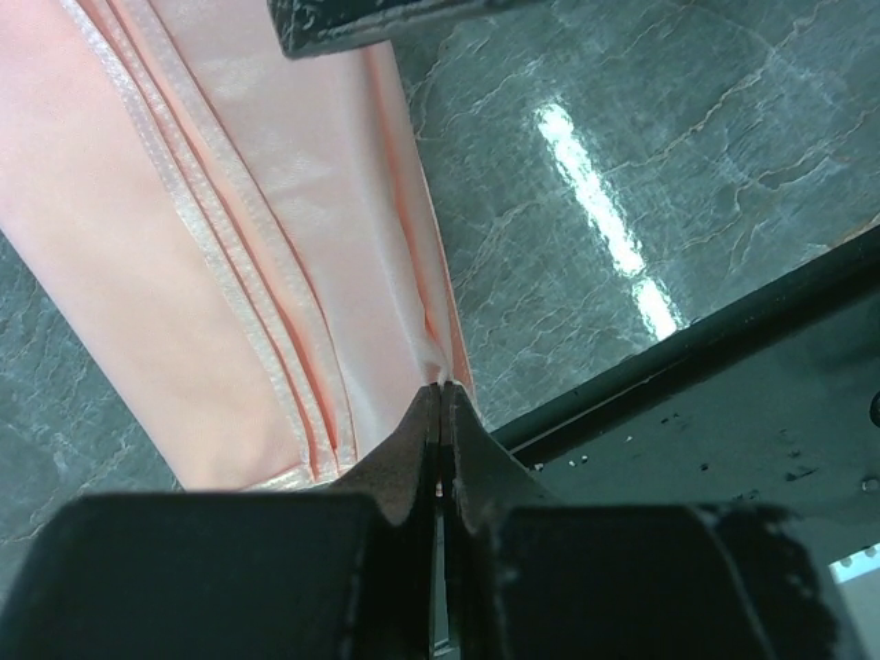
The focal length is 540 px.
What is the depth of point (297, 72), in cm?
17.7
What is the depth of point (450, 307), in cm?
20.5
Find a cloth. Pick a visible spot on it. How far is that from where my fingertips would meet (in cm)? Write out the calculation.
Where the fingertips would meet: at (441, 399), depth ≈ 14.9 cm
Cloth: at (215, 202), depth ≈ 19.1 cm
Forward = object depth - fingertip depth = 19.1 - 14.9 = 4.2 cm
Right of the fingertips ≈ -8.1 cm
Down from the fingertips ≈ -6.5 cm
Total distance = sqrt(forward^2 + right^2 + down^2) = sqrt(4.2^2 + (-8.1)^2 + (-6.5)^2) = 11.2 cm
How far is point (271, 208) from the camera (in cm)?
19.2
